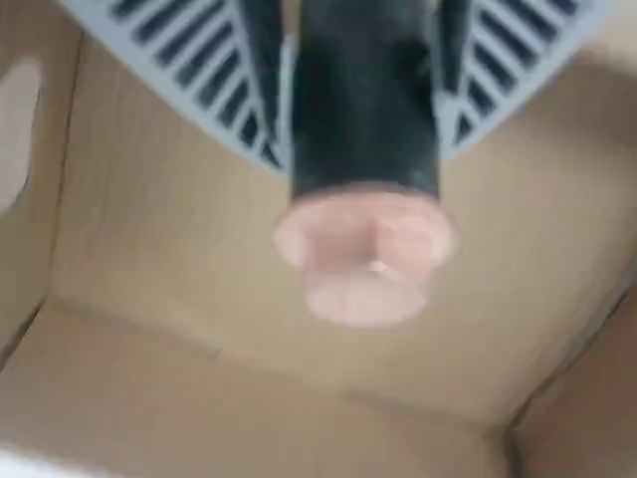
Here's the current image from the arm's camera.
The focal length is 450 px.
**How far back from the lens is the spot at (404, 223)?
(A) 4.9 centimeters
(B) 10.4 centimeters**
(B) 10.4 centimeters

